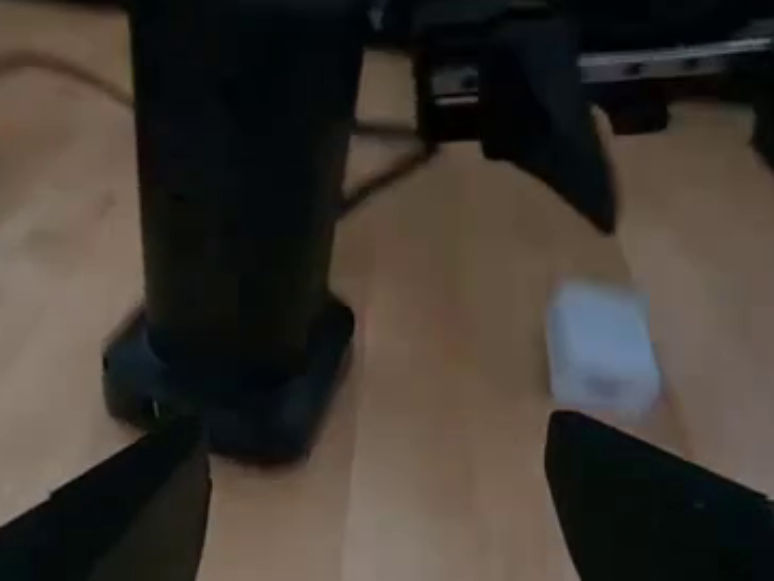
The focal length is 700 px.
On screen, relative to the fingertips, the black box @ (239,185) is higher.
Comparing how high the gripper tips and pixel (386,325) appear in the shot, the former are lower.
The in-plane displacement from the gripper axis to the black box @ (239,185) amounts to 1.2 inches left and 1.1 inches up.
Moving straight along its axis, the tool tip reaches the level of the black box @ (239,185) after 3.3 inches.
